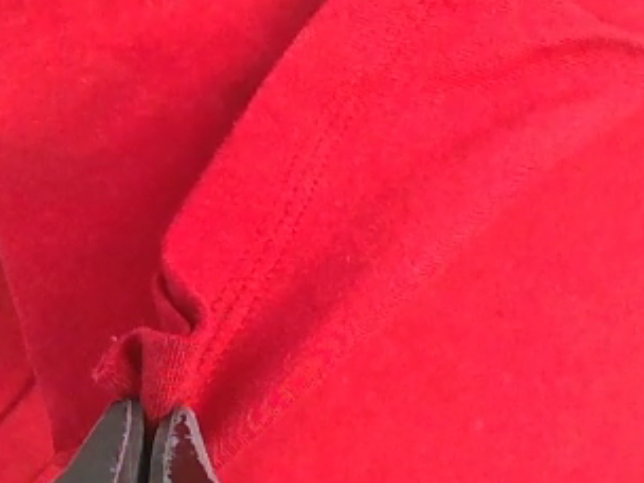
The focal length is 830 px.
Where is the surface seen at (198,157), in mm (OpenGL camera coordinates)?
(-31, 20, -202)

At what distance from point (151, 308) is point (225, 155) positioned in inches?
1.55

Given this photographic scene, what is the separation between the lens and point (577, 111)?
24.6cm

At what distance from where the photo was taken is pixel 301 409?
26.4cm

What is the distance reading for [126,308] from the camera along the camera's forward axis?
0.190 metres

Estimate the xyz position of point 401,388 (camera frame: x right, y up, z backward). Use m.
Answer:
(0.026, -0.050, -0.282)

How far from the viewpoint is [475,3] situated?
218mm

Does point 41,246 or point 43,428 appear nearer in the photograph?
point 41,246

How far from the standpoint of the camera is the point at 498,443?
0.307m

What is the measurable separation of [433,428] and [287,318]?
11.2 cm

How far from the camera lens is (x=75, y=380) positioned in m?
0.187

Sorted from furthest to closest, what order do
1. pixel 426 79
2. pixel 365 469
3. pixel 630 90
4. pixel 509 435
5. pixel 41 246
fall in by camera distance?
pixel 509 435 > pixel 365 469 > pixel 630 90 > pixel 426 79 > pixel 41 246

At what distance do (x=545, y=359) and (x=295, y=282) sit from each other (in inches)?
5.53

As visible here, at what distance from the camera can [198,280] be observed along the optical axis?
0.590ft

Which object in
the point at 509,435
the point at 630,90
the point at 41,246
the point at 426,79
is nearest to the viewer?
the point at 41,246

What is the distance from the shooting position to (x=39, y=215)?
0.616ft

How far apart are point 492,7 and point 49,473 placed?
17.2cm

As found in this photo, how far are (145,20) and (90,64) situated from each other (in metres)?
0.017

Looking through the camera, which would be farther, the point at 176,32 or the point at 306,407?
the point at 306,407

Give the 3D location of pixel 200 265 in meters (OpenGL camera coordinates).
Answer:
(-0.027, -0.005, -0.182)

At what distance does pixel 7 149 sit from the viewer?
0.185m

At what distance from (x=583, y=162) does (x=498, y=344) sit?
67mm

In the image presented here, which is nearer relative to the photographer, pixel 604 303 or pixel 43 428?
pixel 43 428
